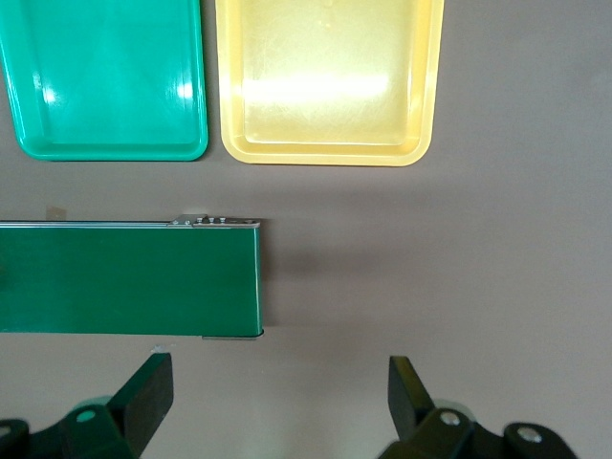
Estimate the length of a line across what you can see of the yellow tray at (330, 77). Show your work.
Physical span ≈ 26.6 cm
Edge pixels: (219, 83), (436, 83)
Apparent span = 436 − 219 = 217 px
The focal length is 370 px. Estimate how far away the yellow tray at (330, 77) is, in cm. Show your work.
Distance from the camera = focal length × physical span ÷ apparent span = 370 × 26.6 ÷ 217 = 45.4 cm
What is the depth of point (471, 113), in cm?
48.0
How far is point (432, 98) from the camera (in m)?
0.453
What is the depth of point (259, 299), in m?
0.492
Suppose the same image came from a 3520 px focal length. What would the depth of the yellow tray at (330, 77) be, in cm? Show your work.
Distance from the camera = focal length × physical span ÷ apparent span = 3520 × 26.6 ÷ 217 = 431.5 cm
